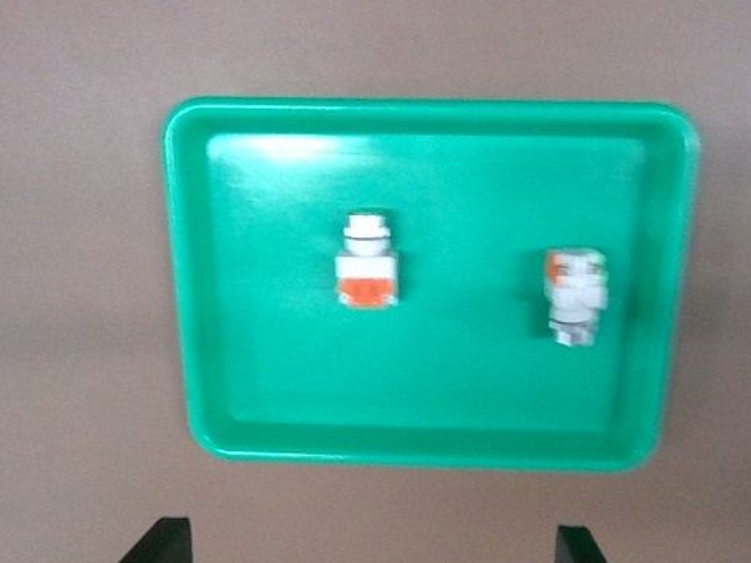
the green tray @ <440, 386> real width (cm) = 33.9
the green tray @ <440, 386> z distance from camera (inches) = 18.1
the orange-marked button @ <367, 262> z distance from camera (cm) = 40.0
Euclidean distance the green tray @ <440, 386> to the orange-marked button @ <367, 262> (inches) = 4.5
